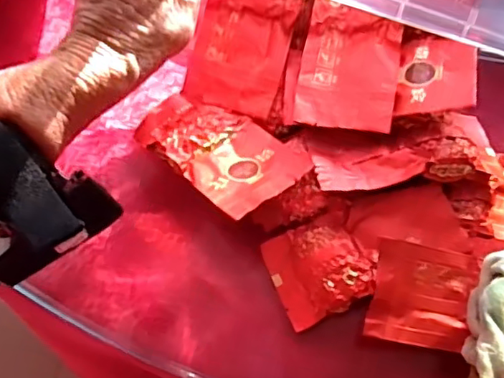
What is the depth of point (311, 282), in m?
0.320
